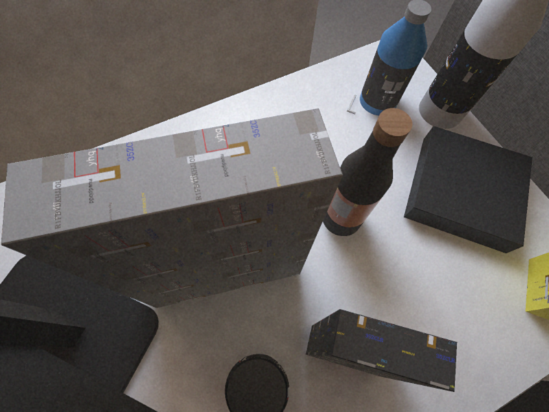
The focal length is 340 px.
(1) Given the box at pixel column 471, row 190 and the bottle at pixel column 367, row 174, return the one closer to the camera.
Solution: bottle
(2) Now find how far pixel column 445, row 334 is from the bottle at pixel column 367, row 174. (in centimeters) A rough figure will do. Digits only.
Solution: 26
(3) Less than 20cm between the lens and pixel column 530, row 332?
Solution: Nope.
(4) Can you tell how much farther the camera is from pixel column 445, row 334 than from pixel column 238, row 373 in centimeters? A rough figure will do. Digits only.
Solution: 14
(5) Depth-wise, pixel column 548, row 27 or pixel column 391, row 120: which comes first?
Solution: pixel column 391, row 120
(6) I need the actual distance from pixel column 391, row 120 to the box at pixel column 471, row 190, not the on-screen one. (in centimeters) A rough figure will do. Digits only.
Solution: 27
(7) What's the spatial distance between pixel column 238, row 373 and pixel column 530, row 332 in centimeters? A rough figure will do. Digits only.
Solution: 40
